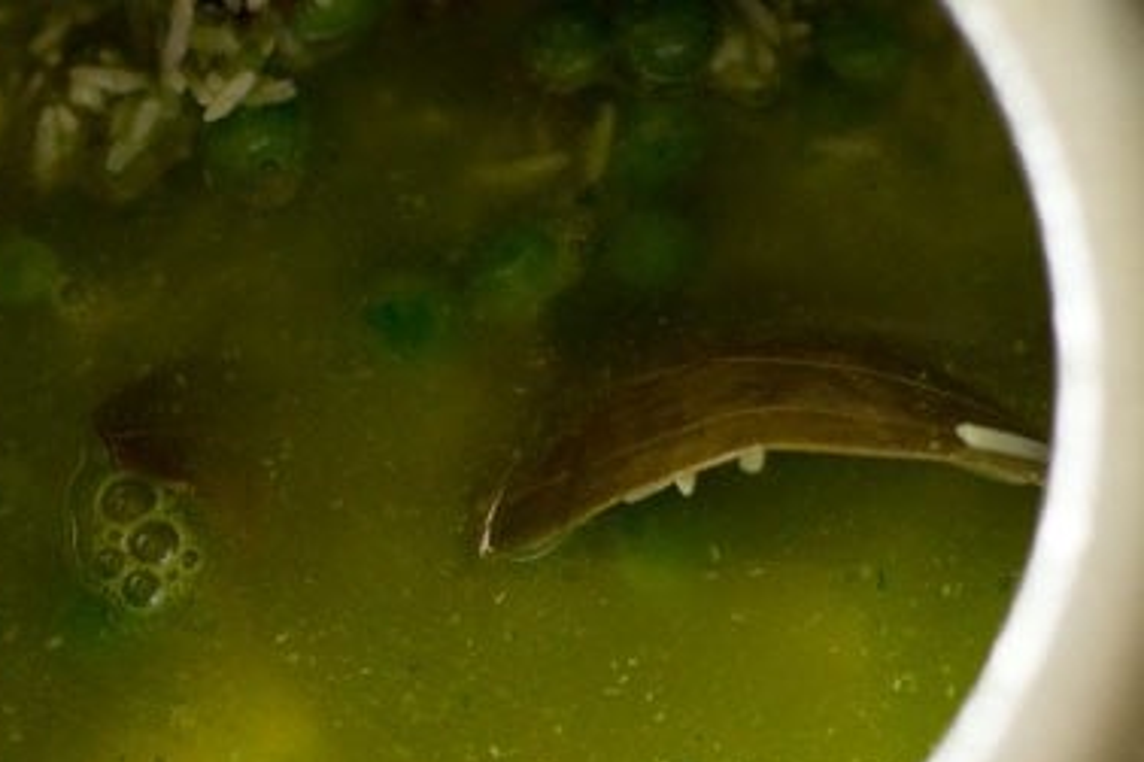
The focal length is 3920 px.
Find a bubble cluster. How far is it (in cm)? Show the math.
Location: (135, 541)
Endpoints: (101, 475), (168, 608)
Size in pixels = √((168 − 101)² + (608 − 475)²) = 149 px
True size ≈ 1.4 cm
Distance from the camera = focal length × true size / size in pixels = 3920 × 1.4 / 149 = 36.8 cm
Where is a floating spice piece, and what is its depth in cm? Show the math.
Location: (741, 432)
Endpoints: (505, 481), (1027, 426)
Size in pixels = √((1027 − 505)² + (481 − 426)²) = 525 px
True size ≈ 4.9 cm
Distance from the camera = focal length × true size / size in pixels = 3920 × 4.9 / 525 = 36.6 cm
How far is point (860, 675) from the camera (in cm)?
36.5
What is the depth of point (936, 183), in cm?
38.1
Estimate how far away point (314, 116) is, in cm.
39.3
